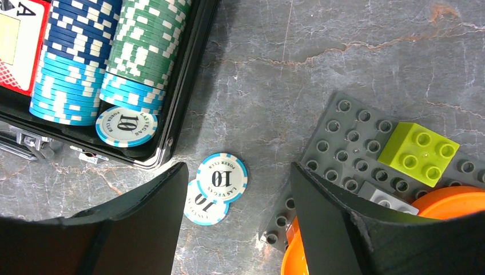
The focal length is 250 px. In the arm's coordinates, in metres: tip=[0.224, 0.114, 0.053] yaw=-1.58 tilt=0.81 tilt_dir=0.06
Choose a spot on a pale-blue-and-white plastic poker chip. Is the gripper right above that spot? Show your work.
Pale-blue-and-white plastic poker chip: at (221, 172)
Spot straight below the gripper: (244, 155)
Gap right in the image ≈ -0.017 m
Gap up in the image ≈ -0.013 m
Image right, in the arm's axes = (cos(yaw), sin(yaw)) = (cos(-1.58), sin(-1.58)) = (-0.009, -1.000)
Image up, in the arm's axes = (-sin(yaw), cos(yaw)) = (1.000, -0.009)
Move = gap right × image right + gap up × image up = -0.017 × (-0.009, -1.000) + (-0.013) × (1.000, -0.009) = (-0.013, 0.017) m
New position = tip + move = (0.224, 0.114) + (-0.013, 0.017) = (0.211, 0.131) m
Length of the move = √((-0.013)² + 0.017²) = 0.021 m
Lined up (within 0.02 m)? 0.021 ≥ 0.02, so no
